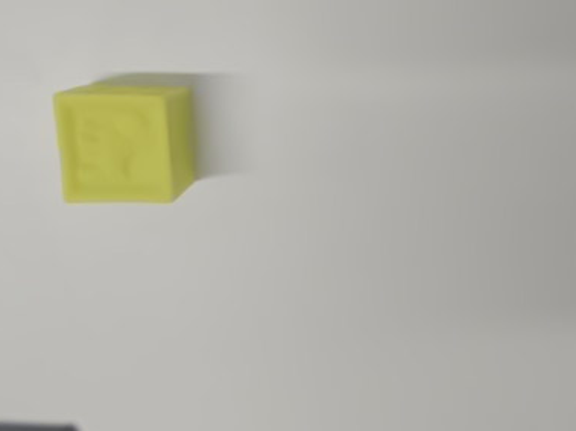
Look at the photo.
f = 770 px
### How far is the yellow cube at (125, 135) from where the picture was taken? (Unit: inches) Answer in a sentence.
The distance from the camera to the yellow cube at (125, 135) is 15.1 inches.

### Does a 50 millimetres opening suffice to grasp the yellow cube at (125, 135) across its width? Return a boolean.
False

